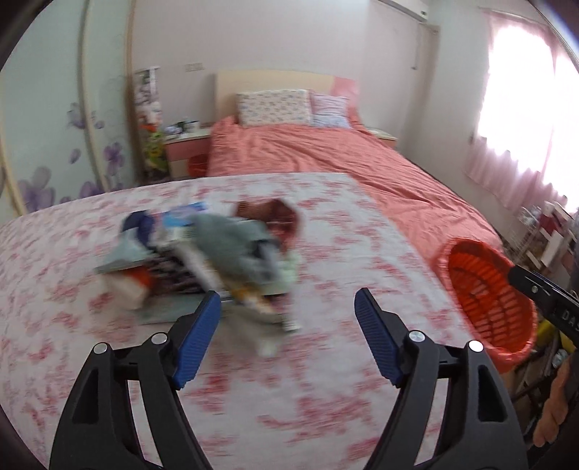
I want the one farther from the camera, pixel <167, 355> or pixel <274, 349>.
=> Pixel <274, 349>.
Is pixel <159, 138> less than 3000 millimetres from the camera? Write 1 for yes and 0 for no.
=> 1
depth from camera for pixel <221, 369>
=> 168 millimetres.
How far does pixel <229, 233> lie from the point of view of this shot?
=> 193 millimetres.
